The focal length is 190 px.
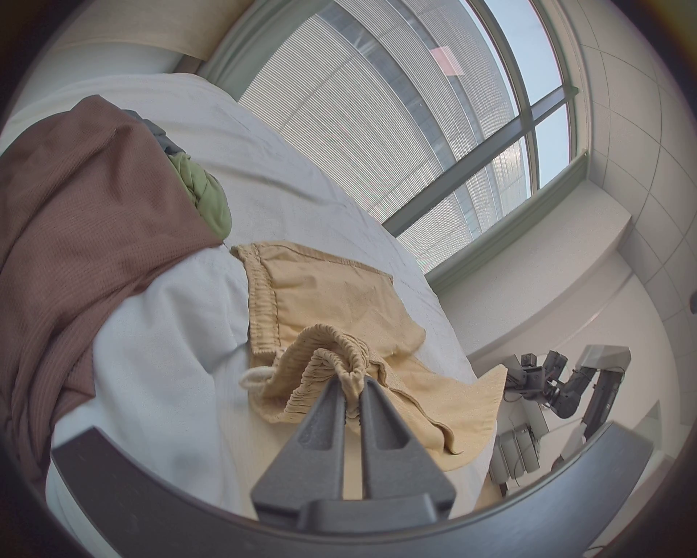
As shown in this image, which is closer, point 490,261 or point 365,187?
point 365,187

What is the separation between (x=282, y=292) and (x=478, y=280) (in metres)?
2.222

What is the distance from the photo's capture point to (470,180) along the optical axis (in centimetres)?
125.6

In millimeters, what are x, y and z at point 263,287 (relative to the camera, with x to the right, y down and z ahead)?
(-89, 8, 189)

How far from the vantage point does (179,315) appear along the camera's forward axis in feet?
0.318

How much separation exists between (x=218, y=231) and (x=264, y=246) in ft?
0.212

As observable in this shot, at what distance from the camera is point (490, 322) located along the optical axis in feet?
5.389

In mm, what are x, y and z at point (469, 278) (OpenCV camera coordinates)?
(1365, -24, 1900)

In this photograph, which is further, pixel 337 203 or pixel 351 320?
pixel 337 203

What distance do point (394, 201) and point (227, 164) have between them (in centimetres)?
129.7

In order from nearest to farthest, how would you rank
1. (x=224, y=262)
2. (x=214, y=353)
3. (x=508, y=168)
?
(x=214, y=353), (x=224, y=262), (x=508, y=168)

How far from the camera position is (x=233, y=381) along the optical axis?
0.442 ft

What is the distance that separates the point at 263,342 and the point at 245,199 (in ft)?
0.823

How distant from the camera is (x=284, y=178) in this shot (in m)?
0.438

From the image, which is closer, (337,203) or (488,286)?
(337,203)

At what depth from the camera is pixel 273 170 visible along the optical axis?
0.412 metres

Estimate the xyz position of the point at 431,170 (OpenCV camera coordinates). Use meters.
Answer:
(0.633, -0.824, 1.229)

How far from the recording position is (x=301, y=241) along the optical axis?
0.345 m

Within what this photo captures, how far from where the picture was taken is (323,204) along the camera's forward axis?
1.850ft

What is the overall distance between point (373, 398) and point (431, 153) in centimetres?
153.2

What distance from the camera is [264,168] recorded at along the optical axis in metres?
0.389

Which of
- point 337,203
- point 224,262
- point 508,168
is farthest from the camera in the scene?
point 508,168

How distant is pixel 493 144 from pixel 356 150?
3.606 feet
